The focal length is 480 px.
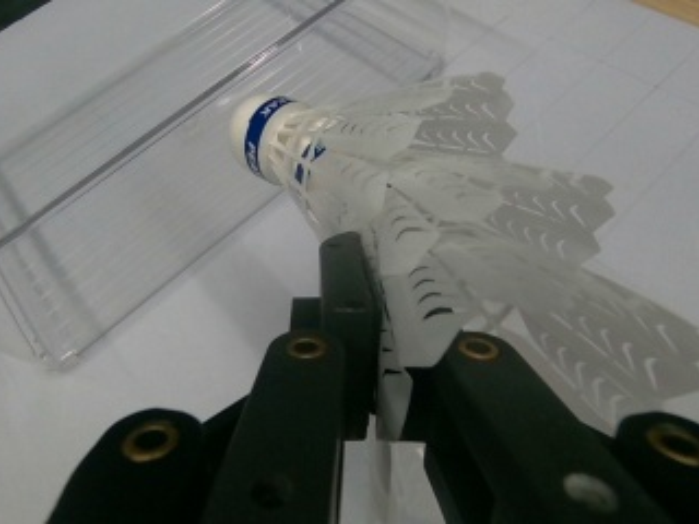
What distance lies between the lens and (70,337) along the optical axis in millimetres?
207

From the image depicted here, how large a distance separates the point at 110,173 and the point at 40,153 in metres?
0.053

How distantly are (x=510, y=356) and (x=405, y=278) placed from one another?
0.026m

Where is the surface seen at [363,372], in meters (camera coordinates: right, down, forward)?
(0.002, 0.019, 0.082)

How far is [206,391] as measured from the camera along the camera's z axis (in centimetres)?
19.1

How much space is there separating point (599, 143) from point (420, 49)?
0.111 metres

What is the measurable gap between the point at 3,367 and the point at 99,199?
0.304 ft

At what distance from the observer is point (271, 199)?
233 mm

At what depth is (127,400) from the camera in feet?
0.630

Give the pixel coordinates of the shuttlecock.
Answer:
(378,180)

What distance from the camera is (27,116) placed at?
0.283m

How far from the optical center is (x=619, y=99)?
24.1 centimetres

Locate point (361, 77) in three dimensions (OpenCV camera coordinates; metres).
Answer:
(0.006, -0.103, 0.266)

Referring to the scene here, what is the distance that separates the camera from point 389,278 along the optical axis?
0.307 ft

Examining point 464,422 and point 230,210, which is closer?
point 464,422

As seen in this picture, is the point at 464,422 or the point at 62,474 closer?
the point at 464,422

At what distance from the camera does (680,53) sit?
0.825ft

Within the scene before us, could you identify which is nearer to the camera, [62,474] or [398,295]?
[398,295]
